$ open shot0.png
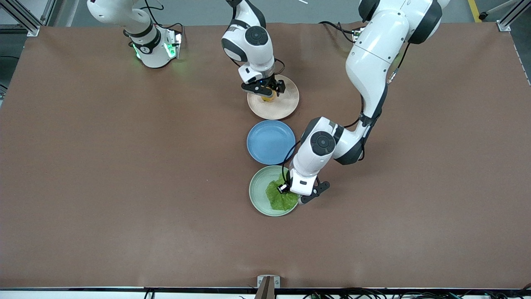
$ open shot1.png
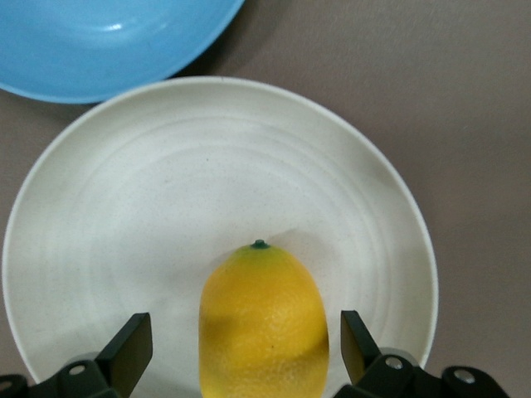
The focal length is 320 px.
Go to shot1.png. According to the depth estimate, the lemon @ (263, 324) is 12.5 centimetres from the camera.
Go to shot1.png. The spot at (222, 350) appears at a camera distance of 12.7 centimetres.
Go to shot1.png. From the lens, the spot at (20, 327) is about 16.0 centimetres away.
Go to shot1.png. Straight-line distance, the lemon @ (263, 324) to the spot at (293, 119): 9.1 centimetres.
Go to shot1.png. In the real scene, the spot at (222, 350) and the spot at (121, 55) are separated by 14.4 centimetres, point to point.
